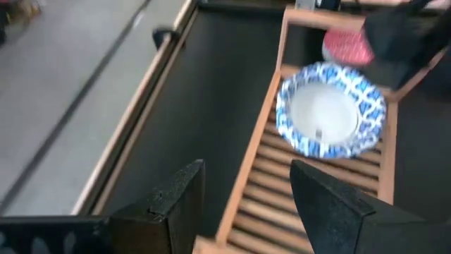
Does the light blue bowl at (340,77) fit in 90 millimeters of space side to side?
No
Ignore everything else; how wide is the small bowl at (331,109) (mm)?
181 millimeters
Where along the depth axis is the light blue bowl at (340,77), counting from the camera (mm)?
427 millimeters
